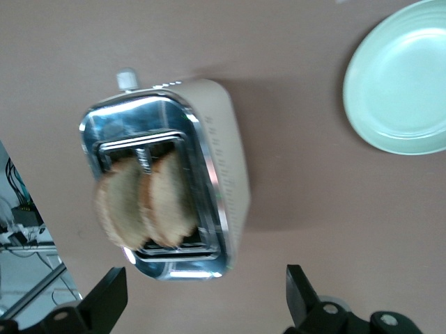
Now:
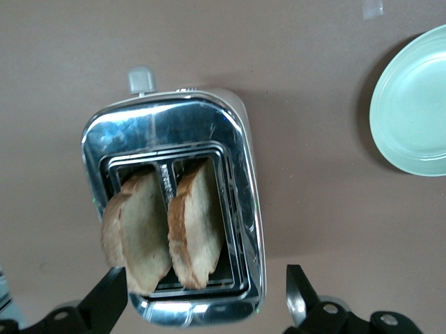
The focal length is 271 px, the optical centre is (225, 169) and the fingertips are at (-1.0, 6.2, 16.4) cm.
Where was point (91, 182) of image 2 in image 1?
[89, 162]
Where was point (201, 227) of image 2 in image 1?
[173, 199]
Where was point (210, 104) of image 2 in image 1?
[169, 100]
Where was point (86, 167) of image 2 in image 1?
[84, 151]
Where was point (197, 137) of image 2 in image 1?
[161, 126]
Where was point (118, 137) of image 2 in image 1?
[103, 128]
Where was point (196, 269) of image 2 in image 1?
[165, 231]
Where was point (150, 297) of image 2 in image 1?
[138, 252]
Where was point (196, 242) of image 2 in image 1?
[166, 210]
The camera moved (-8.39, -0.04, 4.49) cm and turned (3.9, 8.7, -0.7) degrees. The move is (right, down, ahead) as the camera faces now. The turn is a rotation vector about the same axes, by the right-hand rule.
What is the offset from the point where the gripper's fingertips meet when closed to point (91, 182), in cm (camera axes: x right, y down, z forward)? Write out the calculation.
Same point in image 1: (89, 162)
Lens distortion: small
Corrected for the turn = (89, 162) rotated by (-3.9, -8.7, 0.7) degrees = (33, 179)
Shift in x = 33 - 91 = -58 px
Pixels from centre = 33 - 225 = -192 px
Depth = (focal length × move right - pixels from centre × move ahead) / shift = (271 × (-8.39) - (-192) × 4.49) / (-58) = (-2273.69 - (-862.08)) / (-58) = -1411.61 / (-58) = 24.3 cm
Right of the camera = (x - centre x) × depth / focal length = (91 - 225) × 24.3 / 271 = -12.0 cm
Down from the camera = (y - centre y) × depth / focal length = (182 - 169) × 24.3 / 271 = 1.2 cm
Offset = (right, down, depth) - fingertips = (-12.0, 1.2, 24.3) - (-1.0, 6.2, 16.4) = (-11.0, -5.0, 7.9) cm
Between the fingers? no
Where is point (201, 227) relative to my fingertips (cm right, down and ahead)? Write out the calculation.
Same point in image 1: (173, 199)
Lens distortion: small
Corrected for the turn = (173, 199) rotated by (-3.9, -8.7, 0.7) degrees = (127, 219)
Shift in x = 127 - 201 = -74 px
Pixels from centre = 127 - 225 = -98 px
Depth = (focal length × move right - pixels from centre × move ahead) / shift = (271 × (-8.39) - (-98) × 4.49) / (-74) = (-2273.69 - (-440.02)) / (-74) = -1833.67 / (-74) = 24.8 cm
Right of the camera = (x - centre x) × depth / focal length = (201 - 225) × 24.8 / 271 = -2.2 cm
Down from the camera = (y - centre y) × depth / focal length = (227 - 169) × 24.8 / 271 = 5.3 cm
Offset = (right, down, depth) - fingertips = (-2.2, 5.3, 24.8) - (-1.0, 6.2, 16.4) = (-1.2, -0.9, 8.4) cm
Between the fingers? no
